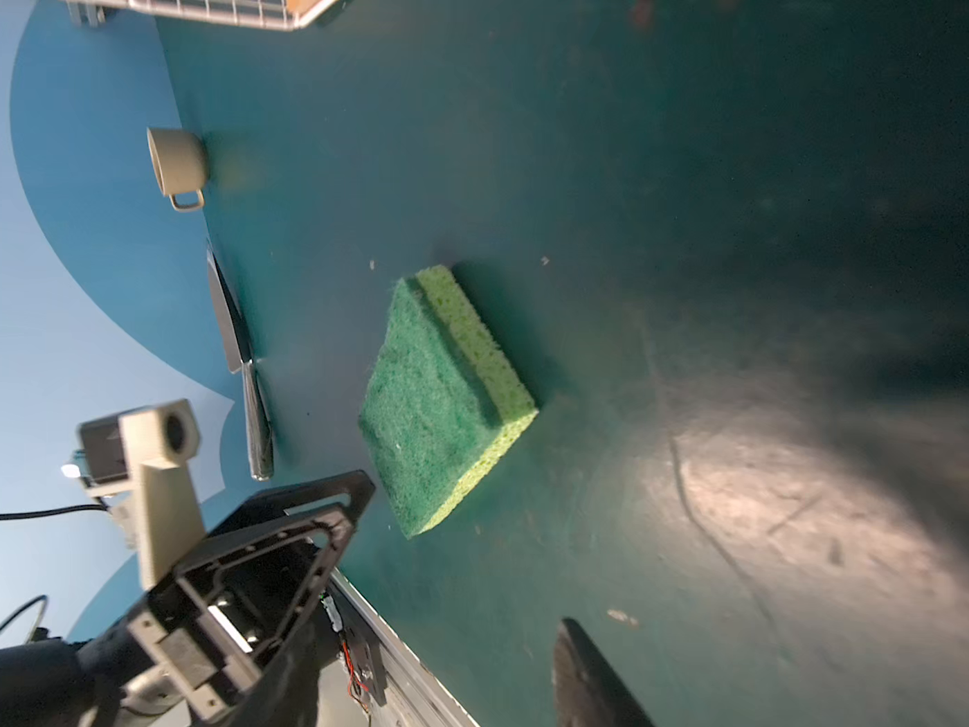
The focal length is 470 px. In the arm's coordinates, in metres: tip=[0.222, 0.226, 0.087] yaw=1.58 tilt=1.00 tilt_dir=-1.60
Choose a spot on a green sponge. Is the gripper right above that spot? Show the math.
Green sponge: pixel (448, 408)
Going straight down, the gripper lands at: (662, 513)
Error right in the image ≈ -0.078 m
Error up in the image ≈ 0.005 m
Image right, in the arm's axes = (cos(yaw), sin(yaw)) = (cos(1.58), sin(1.58)) = (-0.009, 1.000)
Image up, in the arm's axes = (-sin(yaw), cos(yaw)) = (-1.000, -0.009)
Move = error right * image right + error up * image up = -0.078 * (-0.009, 1.000) + 0.005 * (-1.000, -0.009) = (-0.004, -0.078) m
Goal = tip + move = (0.222, 0.226) + (-0.004, -0.078) = (0.218, 0.148) m
Length of the move = sqrt((-0.004)^2 + (-0.078)^2) = 0.078 m
Lined up (within 0.02 m)? 0.078 >= 0.02, so no
